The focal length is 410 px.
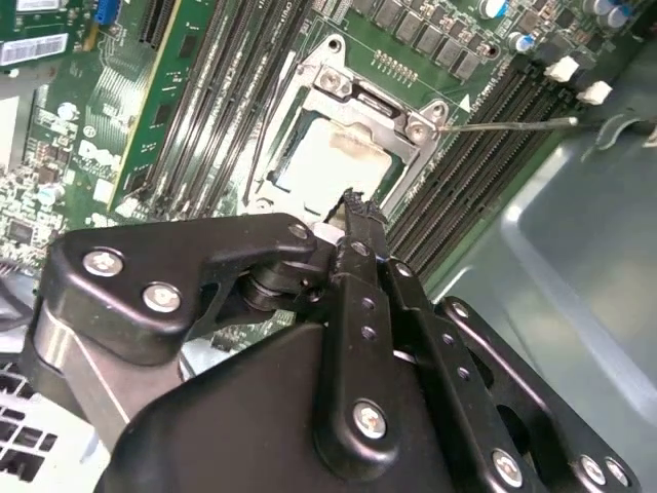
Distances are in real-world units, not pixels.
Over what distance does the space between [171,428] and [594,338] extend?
0.151m

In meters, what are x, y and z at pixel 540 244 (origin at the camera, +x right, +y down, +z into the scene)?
(0.100, 0.000, 0.190)

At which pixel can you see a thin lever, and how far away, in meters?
(513, 125), 0.187 meters

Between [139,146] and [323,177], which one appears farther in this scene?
[323,177]

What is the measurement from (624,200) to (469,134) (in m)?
0.070

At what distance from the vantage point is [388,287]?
4.66 inches

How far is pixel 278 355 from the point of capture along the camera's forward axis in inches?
2.92

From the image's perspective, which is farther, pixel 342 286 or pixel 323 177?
pixel 323 177

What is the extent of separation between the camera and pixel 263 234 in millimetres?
103

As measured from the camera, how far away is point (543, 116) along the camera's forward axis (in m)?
0.190

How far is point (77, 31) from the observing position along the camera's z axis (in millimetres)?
148

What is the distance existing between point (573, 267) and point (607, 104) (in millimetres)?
79

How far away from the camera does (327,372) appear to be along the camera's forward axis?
7.1 centimetres

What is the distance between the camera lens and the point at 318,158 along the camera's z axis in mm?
192

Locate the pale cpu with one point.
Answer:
(329, 164)

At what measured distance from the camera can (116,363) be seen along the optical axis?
0.216 feet

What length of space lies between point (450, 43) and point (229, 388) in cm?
16.3

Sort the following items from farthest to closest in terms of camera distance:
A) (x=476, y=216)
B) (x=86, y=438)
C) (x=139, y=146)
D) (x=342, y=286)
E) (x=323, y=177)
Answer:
1. (x=86, y=438)
2. (x=476, y=216)
3. (x=323, y=177)
4. (x=139, y=146)
5. (x=342, y=286)

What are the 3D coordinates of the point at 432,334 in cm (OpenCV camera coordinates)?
(2.4, 2.0, 9.3)

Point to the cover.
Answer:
(374, 101)
